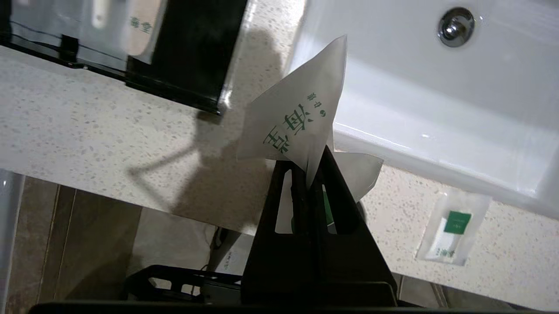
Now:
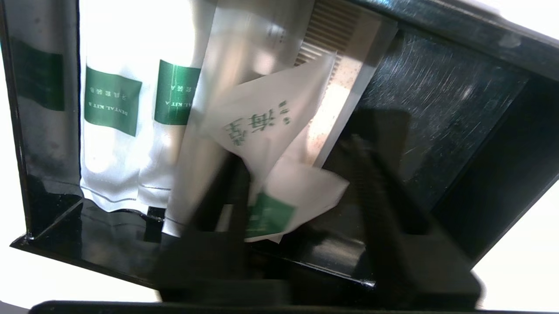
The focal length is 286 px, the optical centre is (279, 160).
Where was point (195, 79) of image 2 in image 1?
out of view
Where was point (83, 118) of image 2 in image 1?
out of view
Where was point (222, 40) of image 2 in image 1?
out of view
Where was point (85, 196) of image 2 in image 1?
[14, 31]
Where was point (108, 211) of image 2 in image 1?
[30, 41]
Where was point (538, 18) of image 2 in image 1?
out of view
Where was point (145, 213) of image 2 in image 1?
[58, 44]
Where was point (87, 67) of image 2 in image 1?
out of view
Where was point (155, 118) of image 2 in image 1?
out of view
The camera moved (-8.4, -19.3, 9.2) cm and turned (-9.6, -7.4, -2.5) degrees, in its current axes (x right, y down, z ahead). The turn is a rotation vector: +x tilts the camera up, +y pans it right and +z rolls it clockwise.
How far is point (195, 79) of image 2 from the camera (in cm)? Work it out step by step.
Match in image 1: out of view, so can't triangulate
Depth by eye: about 12.6 cm
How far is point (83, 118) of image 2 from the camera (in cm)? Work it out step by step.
Match in image 1: out of view, so can't triangulate
Depth by eye: about 14.3 cm
